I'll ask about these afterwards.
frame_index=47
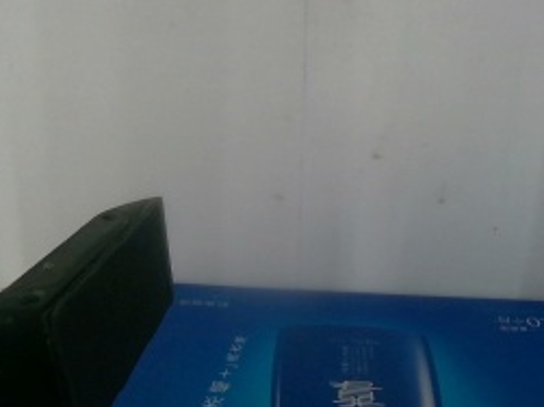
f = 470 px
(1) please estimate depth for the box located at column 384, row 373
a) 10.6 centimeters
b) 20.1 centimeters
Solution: b)
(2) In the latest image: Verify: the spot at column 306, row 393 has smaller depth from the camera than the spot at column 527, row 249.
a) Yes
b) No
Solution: a)
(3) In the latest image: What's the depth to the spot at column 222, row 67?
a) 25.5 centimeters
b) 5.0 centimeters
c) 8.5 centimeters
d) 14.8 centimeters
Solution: a)
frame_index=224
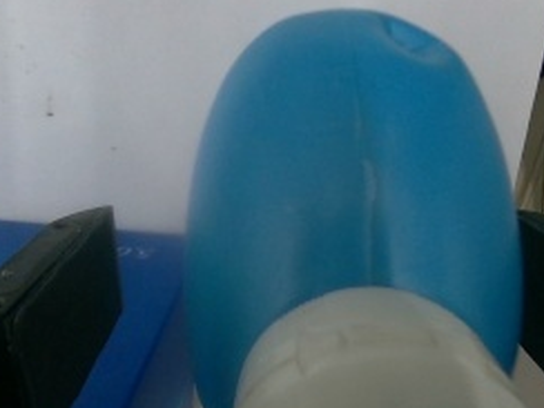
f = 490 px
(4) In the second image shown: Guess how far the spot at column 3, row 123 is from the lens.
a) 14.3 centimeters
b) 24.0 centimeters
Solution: b)
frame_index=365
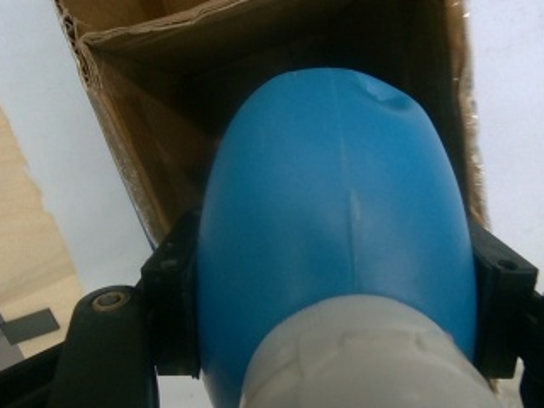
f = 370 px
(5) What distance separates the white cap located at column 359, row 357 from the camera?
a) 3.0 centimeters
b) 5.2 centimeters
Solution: b)
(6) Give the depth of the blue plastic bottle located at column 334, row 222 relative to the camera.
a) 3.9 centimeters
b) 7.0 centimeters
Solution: b)
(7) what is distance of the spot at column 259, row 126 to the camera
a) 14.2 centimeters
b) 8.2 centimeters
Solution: b)
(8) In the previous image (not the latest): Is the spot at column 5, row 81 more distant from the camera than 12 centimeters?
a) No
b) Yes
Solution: b)
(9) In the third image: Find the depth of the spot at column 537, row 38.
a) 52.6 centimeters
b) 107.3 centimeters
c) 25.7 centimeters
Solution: c)
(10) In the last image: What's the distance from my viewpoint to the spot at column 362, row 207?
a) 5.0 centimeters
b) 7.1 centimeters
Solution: b)
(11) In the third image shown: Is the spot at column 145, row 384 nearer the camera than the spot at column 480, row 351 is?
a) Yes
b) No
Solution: a)
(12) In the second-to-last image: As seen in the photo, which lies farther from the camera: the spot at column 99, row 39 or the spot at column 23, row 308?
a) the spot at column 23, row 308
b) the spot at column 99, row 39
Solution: b)
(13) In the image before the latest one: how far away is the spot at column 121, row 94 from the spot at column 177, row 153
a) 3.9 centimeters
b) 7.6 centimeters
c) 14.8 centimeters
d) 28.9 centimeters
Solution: a)
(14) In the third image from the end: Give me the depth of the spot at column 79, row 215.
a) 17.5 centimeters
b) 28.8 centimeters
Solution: b)
